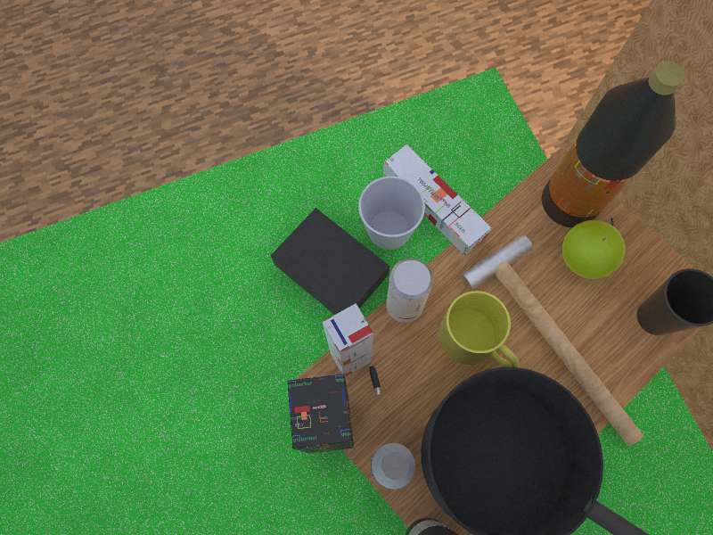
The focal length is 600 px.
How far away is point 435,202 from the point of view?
34.37 inches

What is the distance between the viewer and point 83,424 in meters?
0.818

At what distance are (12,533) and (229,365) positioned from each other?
34.1 centimetres

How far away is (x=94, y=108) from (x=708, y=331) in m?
1.721

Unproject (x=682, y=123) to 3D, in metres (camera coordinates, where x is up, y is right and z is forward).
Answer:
(0.250, 0.567, 1.051)

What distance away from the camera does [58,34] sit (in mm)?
1907

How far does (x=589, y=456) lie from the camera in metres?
0.718

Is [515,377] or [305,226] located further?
[305,226]

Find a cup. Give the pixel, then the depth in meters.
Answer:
[391, 210], 0.908 meters

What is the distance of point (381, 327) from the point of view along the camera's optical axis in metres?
0.855

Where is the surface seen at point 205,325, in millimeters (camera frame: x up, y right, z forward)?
(-83, -215, 860)

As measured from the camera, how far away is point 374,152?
3.102ft

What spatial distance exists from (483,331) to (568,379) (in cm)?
13.1

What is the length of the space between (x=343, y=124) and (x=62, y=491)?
2.161 feet

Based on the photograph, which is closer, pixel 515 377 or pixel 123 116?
pixel 515 377

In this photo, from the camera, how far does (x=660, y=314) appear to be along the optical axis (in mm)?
779

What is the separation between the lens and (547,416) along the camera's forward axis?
81.1 cm

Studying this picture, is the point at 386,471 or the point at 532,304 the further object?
the point at 532,304
